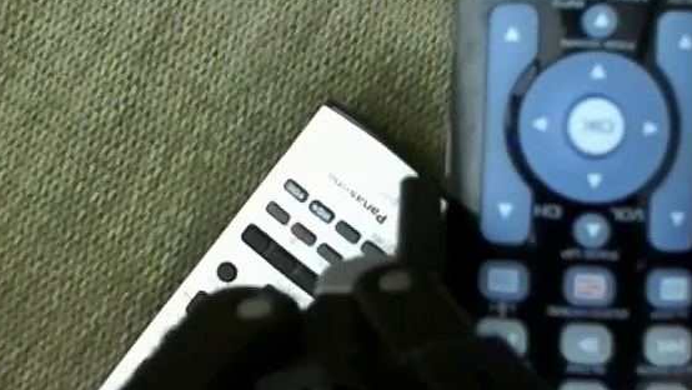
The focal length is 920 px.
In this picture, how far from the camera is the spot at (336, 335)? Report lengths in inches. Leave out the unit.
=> 5
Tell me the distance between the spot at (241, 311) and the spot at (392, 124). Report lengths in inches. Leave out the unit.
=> 8
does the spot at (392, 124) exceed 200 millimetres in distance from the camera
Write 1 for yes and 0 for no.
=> 1
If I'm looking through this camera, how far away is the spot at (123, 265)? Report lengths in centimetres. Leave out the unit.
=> 31
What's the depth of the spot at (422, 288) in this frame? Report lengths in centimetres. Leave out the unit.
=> 12
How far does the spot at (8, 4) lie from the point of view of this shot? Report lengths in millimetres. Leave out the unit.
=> 313
